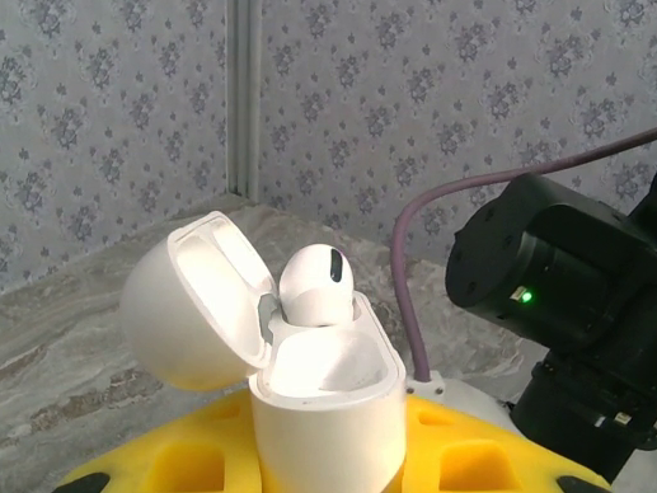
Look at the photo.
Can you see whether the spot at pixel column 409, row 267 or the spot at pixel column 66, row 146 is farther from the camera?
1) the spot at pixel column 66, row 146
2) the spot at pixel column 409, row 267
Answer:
2
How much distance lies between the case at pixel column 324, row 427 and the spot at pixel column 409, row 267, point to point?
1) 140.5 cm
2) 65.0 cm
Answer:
2
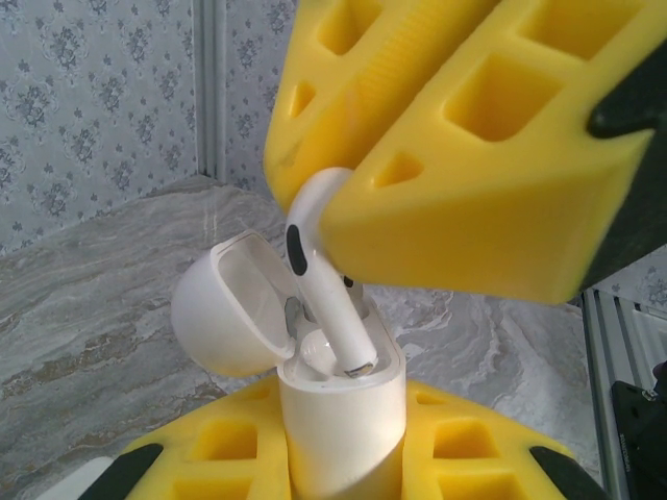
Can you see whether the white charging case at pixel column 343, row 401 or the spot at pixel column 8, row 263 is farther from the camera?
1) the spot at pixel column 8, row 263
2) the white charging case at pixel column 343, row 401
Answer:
1
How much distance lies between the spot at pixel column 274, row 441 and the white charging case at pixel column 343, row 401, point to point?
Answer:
1.7 cm.
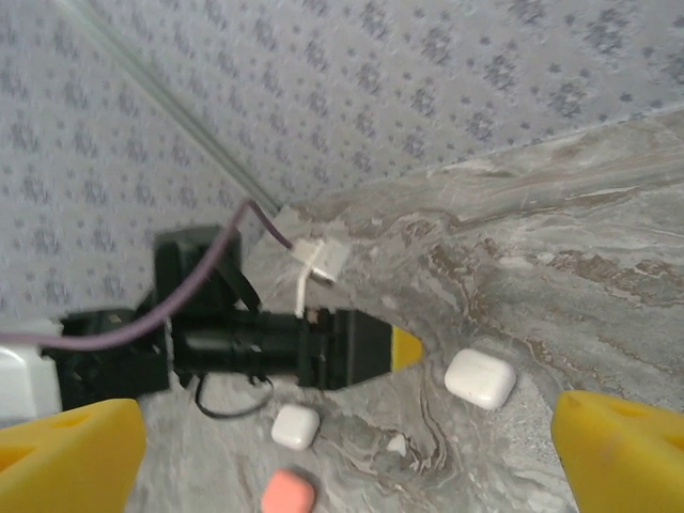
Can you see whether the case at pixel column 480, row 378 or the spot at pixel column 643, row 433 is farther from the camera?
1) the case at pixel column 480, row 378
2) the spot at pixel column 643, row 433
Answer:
1
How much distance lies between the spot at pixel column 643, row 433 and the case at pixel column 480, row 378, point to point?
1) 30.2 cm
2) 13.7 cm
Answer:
1
